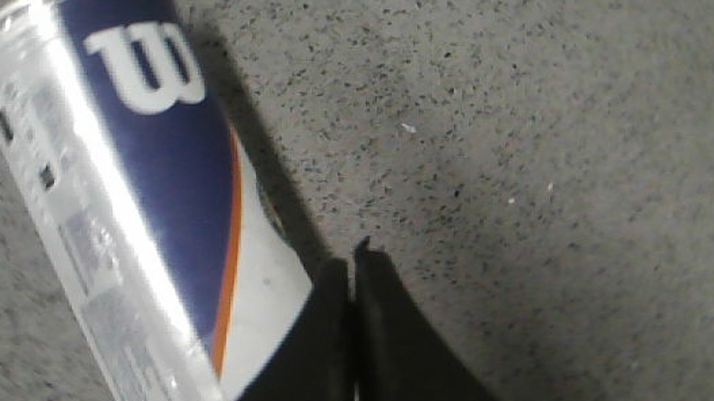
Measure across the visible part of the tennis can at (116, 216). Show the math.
Real size ≈ 6.6 cm
Opposite edges: (46, 251), (246, 154)
Apparent size = √((246 − 46)² + (251 − 154)²) = 222 px
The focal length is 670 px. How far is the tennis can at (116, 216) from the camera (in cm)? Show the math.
Depth = focal length × real size / apparent size = 670 × 6.6 / 222 = 19.9 cm
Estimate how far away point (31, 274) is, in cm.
26.6
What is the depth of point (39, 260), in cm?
26.7
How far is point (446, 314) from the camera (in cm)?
27.2
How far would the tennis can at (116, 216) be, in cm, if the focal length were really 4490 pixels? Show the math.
Depth = focal length × real size / apparent size = 4490 × 6.6 / 222 = 133.5 cm
